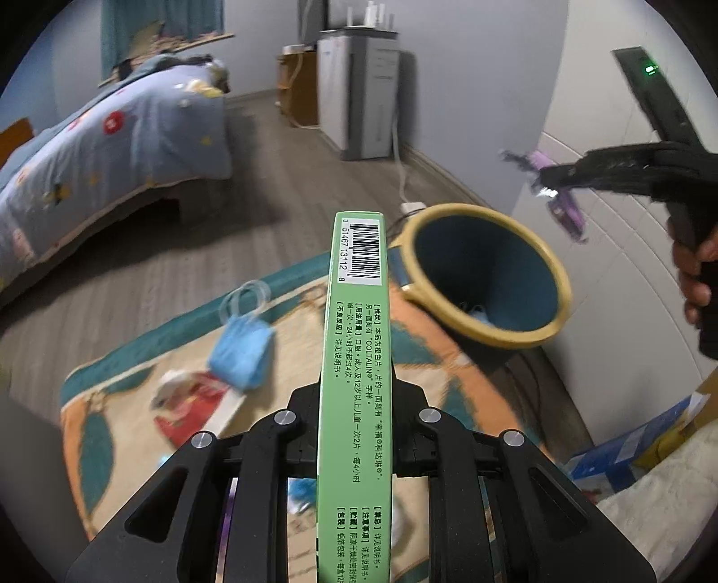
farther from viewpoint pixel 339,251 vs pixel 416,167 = pixel 416,167
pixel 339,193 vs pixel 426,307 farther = pixel 339,193
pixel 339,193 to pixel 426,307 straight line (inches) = 29.0
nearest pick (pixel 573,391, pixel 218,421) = pixel 218,421
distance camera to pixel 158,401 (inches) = 7.7
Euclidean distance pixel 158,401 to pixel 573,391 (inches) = 28.4
